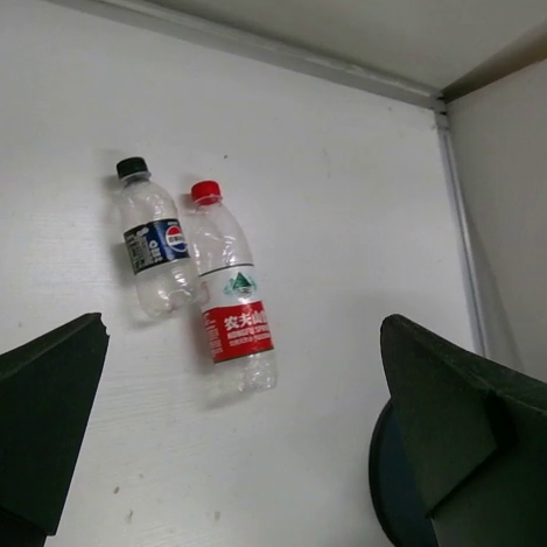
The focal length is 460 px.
(1) By how much, and which way, is the blue-and-white label off to the side of the gripper? I need it in inches.
Solution: 3.5 left
(2) Is the fingertip distance to the bottle seen at (165,270) shorter than 20 in? Yes or no?
Solution: Yes.
(3) How far must the jaws travel forward to reach the level of the blue-and-white label? I need it in inches. Digits only.
Solution: 8.1
